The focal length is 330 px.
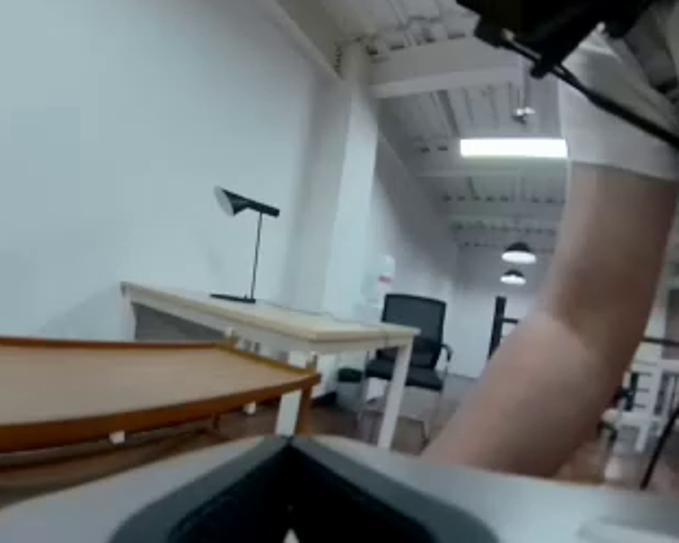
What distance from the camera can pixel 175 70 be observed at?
1264 mm

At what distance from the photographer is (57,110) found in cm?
82.8

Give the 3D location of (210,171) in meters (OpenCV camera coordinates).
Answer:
(-0.635, -0.517, 1.531)

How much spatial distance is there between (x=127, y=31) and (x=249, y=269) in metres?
1.359

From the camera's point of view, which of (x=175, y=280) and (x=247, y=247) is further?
(x=247, y=247)

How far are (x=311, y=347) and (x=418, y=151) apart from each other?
4.139m

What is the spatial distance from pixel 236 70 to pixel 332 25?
1.264 metres

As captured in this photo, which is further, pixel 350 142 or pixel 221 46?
pixel 350 142

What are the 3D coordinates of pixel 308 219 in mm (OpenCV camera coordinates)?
(-213, -379, 2353)

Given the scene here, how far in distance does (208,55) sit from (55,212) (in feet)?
3.675

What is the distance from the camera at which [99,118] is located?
3.213ft

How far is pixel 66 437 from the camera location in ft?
0.624

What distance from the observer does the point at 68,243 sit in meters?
0.936

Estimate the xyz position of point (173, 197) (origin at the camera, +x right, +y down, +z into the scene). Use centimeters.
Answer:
(-74.2, -34.6, 134.3)

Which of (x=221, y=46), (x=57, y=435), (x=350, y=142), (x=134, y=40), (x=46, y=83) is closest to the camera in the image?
(x=57, y=435)

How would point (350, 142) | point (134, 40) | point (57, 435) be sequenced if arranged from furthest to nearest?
1. point (350, 142)
2. point (134, 40)
3. point (57, 435)

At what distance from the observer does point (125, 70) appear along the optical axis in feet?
3.425

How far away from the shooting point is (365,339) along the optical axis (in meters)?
0.978

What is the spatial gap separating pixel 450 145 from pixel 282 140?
274.8 centimetres

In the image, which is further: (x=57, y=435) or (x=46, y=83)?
(x=46, y=83)

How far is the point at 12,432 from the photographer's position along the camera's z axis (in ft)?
0.494

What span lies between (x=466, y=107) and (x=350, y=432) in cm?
328.7

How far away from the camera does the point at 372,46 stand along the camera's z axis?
2.588 meters
